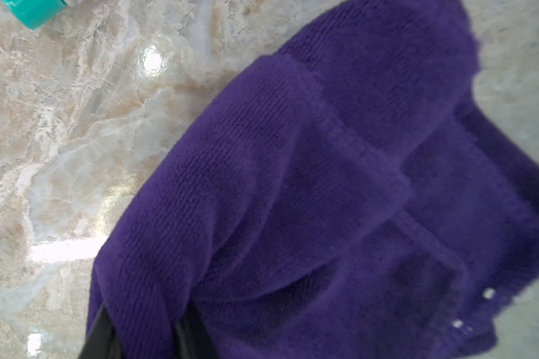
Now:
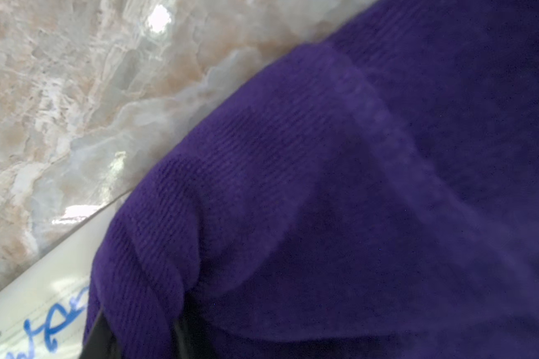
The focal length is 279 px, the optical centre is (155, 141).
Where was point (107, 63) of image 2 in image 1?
[83, 97]
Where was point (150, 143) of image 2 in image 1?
[110, 147]
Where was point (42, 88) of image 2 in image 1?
[40, 112]
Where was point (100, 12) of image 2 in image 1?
[78, 66]
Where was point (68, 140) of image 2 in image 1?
[56, 147]
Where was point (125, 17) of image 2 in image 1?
[93, 69]
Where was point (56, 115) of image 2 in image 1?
[49, 130]
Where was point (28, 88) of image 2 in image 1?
[31, 113]
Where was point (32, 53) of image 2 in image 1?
[35, 90]
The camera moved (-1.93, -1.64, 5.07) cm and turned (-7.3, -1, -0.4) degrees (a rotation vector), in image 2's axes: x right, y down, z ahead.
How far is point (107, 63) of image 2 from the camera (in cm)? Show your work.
Match in image 1: (83, 97)
Lens distortion: small, but non-square pixels can throw off triangulation
Depth ≈ 9.2 cm
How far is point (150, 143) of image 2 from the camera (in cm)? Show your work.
Match in image 1: (110, 147)
Lens distortion: small
Corrected for the turn = (110, 147) rotated by (7.3, 1, 0.4) degrees = (115, 111)
Parallax in x = 115 − 150 = -35 px
Pixels from centre = 115 − 155 = -40 px
Depth = (focal length × move right − pixels from centre × move ahead) / parallax = (279 × (-1.93) − (-40) × 5.07) / (-35) = (-538.47 − (-202.8)) / (-35) = -335.67 / (-35) = 9.6 cm
